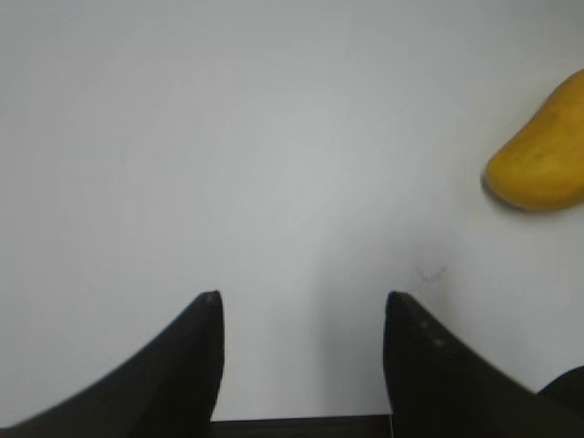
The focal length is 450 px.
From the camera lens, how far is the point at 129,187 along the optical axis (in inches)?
13.23

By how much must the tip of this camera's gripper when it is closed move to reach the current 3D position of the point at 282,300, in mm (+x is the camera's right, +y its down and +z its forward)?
(-9, 37, 198)

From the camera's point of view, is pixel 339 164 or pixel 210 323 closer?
pixel 210 323

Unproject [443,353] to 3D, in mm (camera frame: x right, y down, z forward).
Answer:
(29, 29, 88)

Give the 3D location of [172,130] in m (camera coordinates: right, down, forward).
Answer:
(-0.089, -0.055, 0.338)

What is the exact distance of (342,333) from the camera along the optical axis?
311 millimetres

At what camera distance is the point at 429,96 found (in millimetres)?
326

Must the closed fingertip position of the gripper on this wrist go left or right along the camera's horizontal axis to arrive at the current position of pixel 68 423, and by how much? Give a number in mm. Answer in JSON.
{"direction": "left", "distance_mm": 33}

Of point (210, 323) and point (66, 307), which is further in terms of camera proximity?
point (66, 307)

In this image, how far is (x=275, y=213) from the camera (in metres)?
0.326

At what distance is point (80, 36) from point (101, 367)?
0.816ft

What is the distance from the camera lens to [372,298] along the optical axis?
12.31 inches

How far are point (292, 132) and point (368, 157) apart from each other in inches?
2.30

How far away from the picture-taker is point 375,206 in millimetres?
320

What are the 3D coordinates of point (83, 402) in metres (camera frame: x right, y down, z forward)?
(-0.032, 0.030, 0.069)

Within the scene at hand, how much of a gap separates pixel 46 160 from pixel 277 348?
223 mm

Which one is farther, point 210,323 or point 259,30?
point 259,30

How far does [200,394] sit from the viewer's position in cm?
9.6

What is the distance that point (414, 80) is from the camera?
32.8cm

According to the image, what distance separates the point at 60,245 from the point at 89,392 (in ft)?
0.978

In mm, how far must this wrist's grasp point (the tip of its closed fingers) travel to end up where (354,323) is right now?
202

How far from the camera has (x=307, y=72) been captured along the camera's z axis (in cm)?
33.4

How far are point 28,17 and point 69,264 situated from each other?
0.196 meters

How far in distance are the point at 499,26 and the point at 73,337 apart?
38.0 centimetres

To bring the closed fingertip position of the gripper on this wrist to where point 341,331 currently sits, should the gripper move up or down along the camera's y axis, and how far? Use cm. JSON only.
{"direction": "down", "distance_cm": 5.7}
